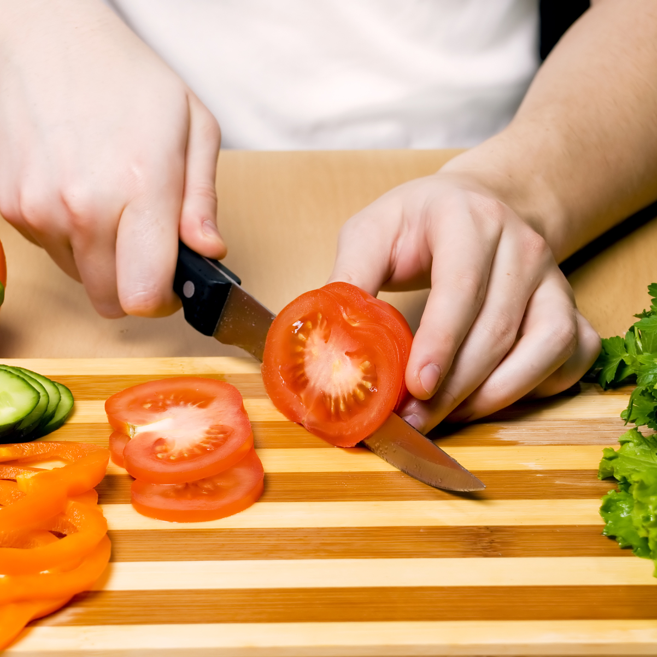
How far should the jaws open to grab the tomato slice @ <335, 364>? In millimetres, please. roughly 61 millimetres
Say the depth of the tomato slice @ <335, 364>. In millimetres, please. roughly 516 millimetres
